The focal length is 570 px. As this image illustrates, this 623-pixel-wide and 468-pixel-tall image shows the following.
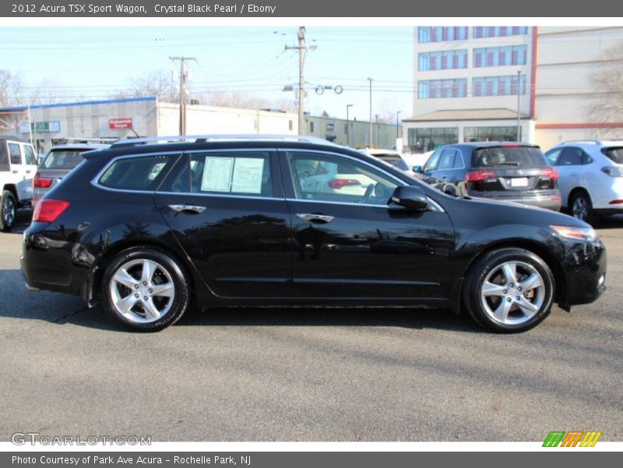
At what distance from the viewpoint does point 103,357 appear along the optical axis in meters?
4.47

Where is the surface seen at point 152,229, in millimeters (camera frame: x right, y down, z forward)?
(-1374, -37, 4891)

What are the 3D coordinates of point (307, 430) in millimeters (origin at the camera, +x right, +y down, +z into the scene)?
(-21, 1146, 3316)

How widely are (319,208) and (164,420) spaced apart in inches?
85.4

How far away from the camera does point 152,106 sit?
46.8m

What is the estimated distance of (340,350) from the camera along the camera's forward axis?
15.0 ft

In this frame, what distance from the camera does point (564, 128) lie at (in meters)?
68.6

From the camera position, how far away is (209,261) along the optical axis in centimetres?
491

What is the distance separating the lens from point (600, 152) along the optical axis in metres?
10.6

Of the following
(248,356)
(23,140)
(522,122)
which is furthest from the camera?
(522,122)

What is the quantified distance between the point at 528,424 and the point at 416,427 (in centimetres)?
67

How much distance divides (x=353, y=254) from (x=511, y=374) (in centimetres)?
156

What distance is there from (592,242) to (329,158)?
242 centimetres

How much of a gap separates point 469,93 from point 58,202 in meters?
74.7

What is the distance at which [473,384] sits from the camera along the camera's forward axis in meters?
3.90

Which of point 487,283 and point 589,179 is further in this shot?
point 589,179

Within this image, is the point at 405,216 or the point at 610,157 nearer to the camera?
the point at 405,216

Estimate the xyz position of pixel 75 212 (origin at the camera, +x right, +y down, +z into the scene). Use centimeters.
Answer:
(-210, -19, 503)

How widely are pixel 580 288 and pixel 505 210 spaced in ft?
3.07

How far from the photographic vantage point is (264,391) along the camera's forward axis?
3.84m

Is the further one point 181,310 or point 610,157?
point 610,157

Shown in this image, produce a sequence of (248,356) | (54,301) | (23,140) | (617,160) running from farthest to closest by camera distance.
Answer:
(23,140) > (617,160) > (54,301) > (248,356)

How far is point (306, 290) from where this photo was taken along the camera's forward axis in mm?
4906
